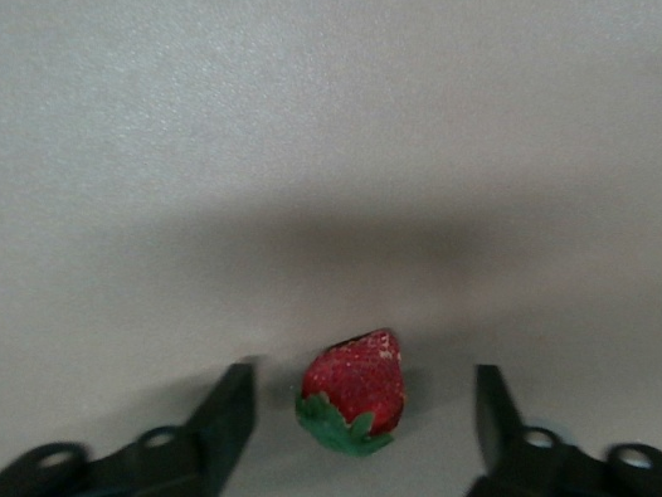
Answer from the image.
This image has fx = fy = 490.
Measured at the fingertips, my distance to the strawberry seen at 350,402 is 1.0 in.
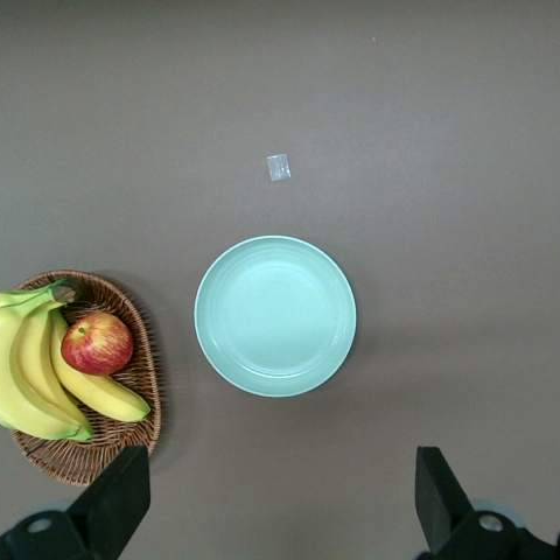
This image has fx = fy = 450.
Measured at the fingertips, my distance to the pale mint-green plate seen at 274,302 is 15.9 in.
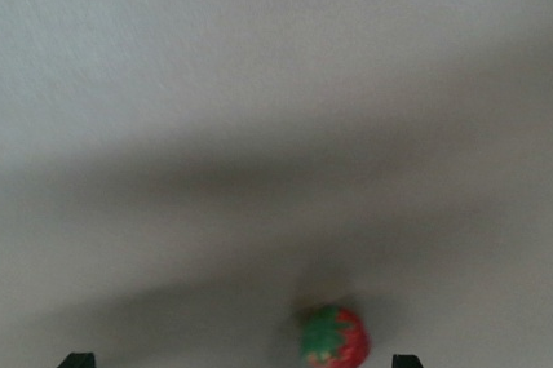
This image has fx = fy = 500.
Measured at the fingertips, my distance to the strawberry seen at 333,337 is 2.6 in.
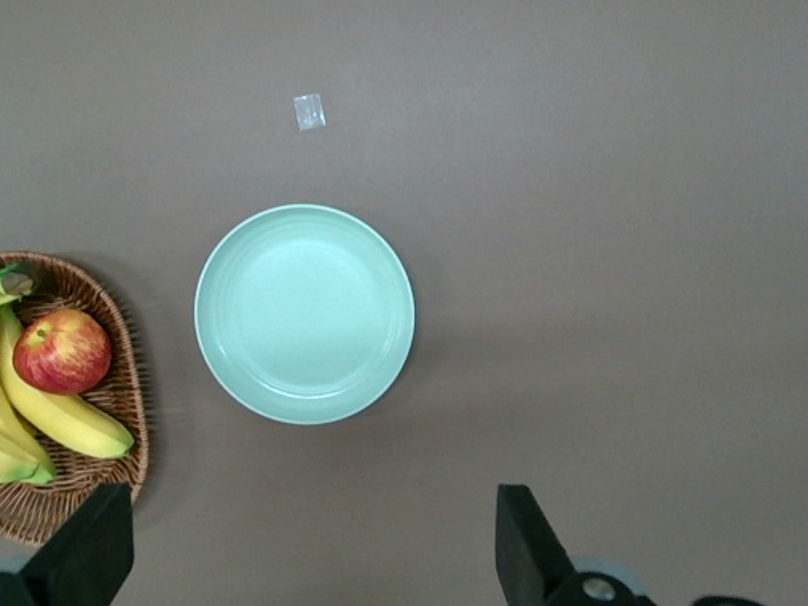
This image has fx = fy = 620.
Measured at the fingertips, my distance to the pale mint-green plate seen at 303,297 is 16.0 in.
